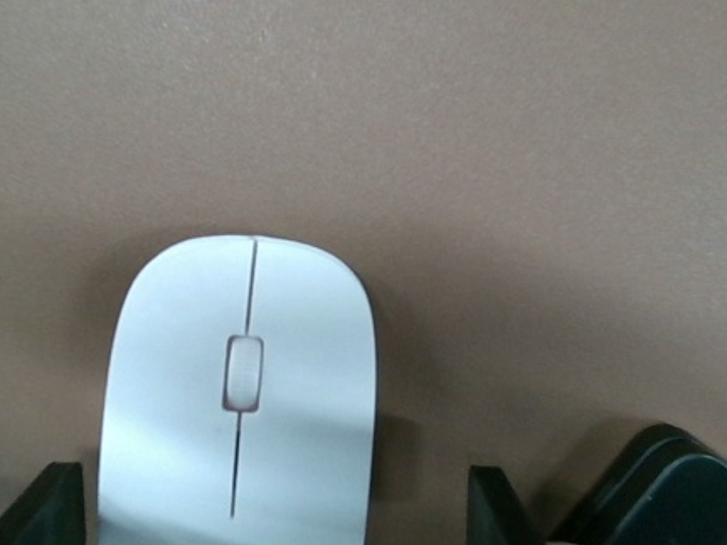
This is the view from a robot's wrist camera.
- measured depth of pixel (352, 100) (m): 0.15
- line length pixel (492, 283) to pixel (672, 456) (m): 0.06
- depth of pixel (194, 201) (m): 0.15
- pixel (418, 367) distance to camera (m): 0.16
- estimated 3D distance, pixel (211, 401) to pixel (418, 367) (m): 0.05
- sensor-to-pixel (684, 411) distance (m): 0.17
